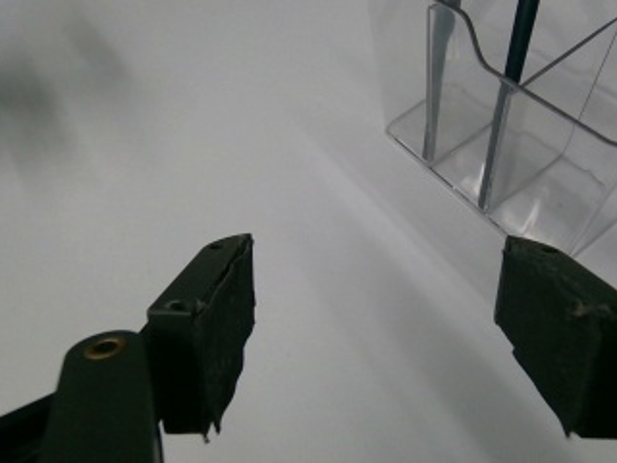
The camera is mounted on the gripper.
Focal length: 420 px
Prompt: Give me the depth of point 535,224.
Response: 18.2 centimetres.

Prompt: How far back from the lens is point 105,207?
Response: 27.9 centimetres.

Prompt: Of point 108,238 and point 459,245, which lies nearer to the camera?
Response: Point 459,245.

